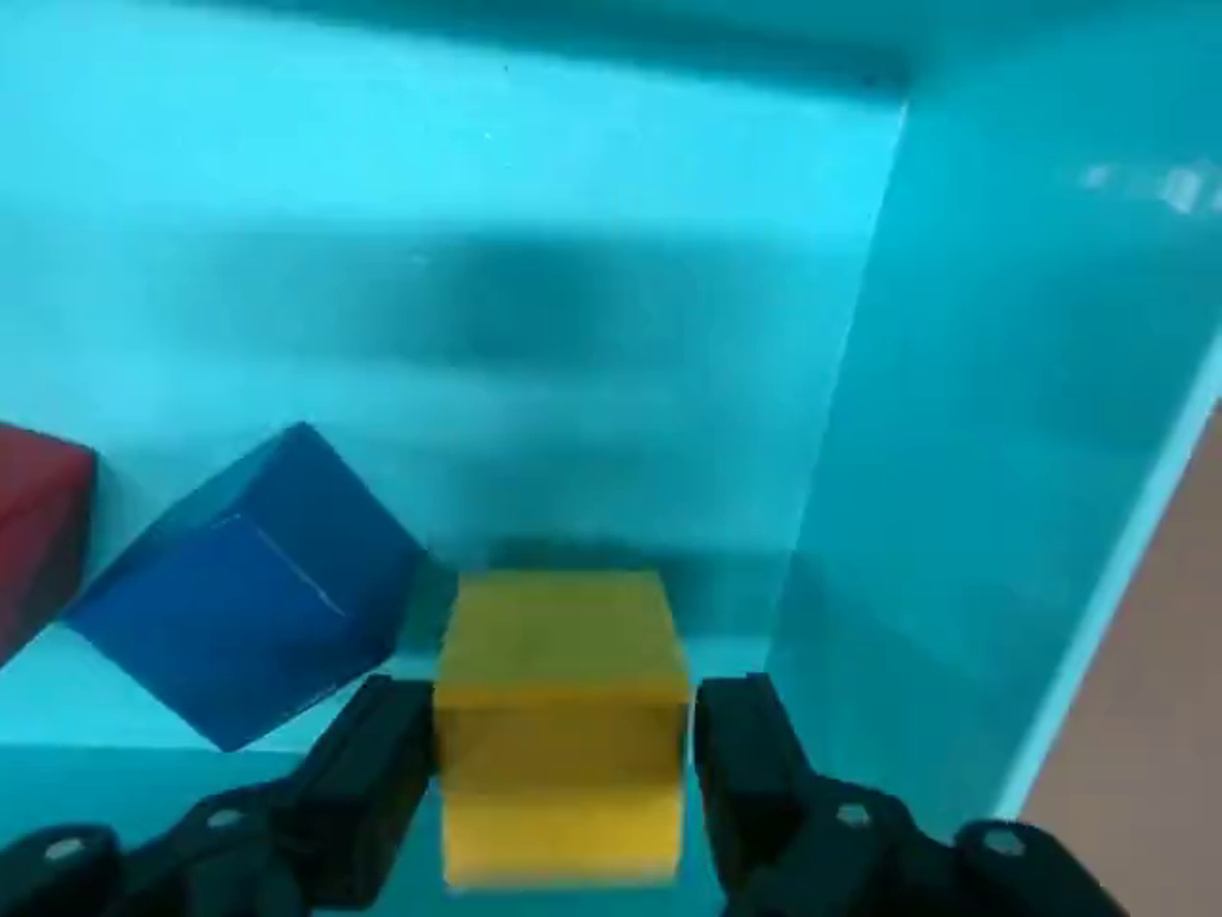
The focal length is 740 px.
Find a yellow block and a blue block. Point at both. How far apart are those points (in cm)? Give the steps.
Yellow block: pixel (562, 688), depth ≈ 13.6 cm
Blue block: pixel (247, 583), depth ≈ 15.4 cm
Gap in the image plane ≈ 7.0 cm
Depth gap = 15.4 - 13.6 = 1.8 cm
Straight-line distance = sqrt(gap in the image plane^2 + depth gap^2) = sqrt(7.0^2 + 1.8^2) = 7.2 cm
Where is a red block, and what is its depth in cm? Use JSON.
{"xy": [39, 526], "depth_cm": 17.2}
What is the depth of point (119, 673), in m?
0.218
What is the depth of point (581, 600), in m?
0.174
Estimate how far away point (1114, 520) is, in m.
0.112
